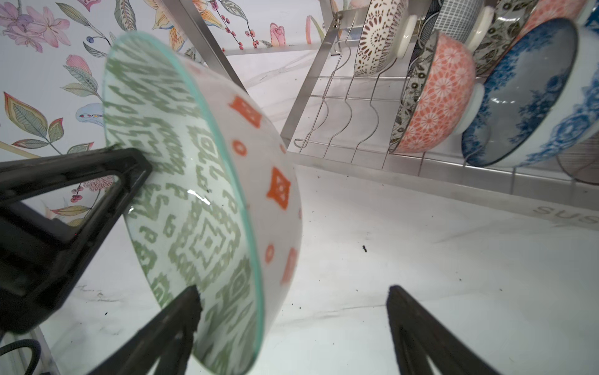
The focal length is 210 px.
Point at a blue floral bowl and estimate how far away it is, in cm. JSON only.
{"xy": [525, 97], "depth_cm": 21.4}
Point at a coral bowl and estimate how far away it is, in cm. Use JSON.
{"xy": [437, 97], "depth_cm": 17.6}
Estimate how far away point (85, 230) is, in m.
0.108
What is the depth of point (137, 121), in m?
0.104
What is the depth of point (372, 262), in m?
0.248
